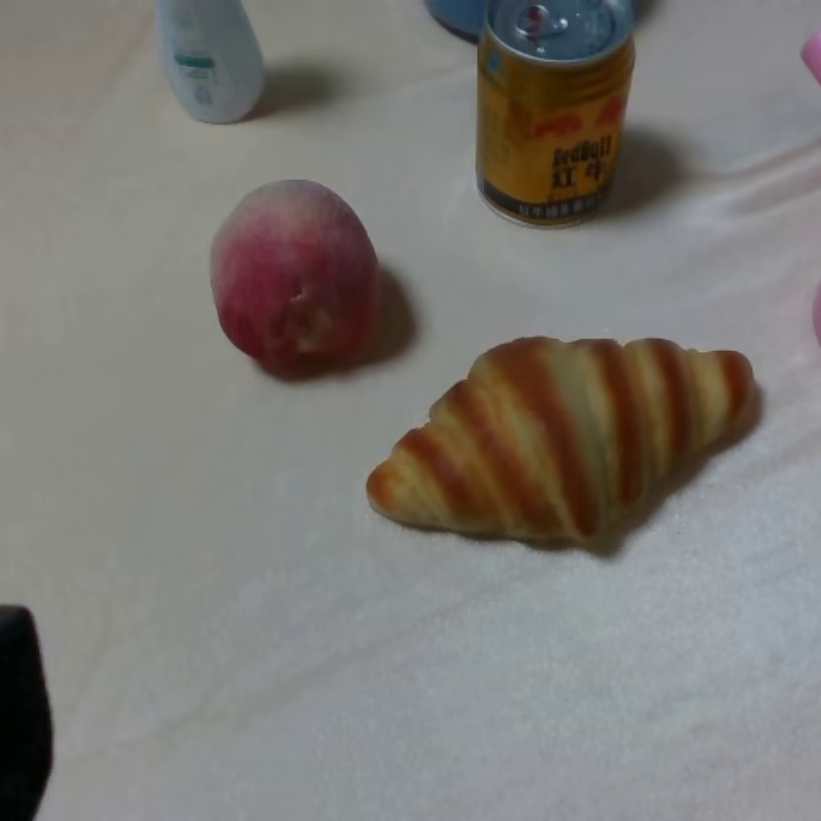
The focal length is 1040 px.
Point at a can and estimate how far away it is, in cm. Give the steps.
Location: (555, 59)
Edge pixels: (478, 113), (623, 113)
Apparent size = 623 - 478 = 145 px
Actual size: about 6.1 cm
Distance = focal length * actual size / apparent size = 1040 * 6.1 / 145 = 43.8 cm
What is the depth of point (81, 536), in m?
0.40
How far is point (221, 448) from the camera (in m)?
0.42
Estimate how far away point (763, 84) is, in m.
0.52
